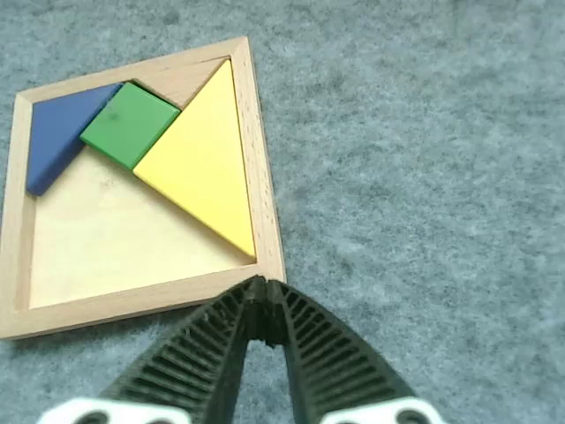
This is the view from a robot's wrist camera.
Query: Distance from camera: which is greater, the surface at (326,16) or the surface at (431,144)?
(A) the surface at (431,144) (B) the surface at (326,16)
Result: (B) the surface at (326,16)
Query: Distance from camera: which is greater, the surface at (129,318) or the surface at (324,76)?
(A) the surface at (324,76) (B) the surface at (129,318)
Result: (A) the surface at (324,76)
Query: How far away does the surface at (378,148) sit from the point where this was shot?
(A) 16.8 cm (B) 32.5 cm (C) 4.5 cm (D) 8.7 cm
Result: (A) 16.8 cm
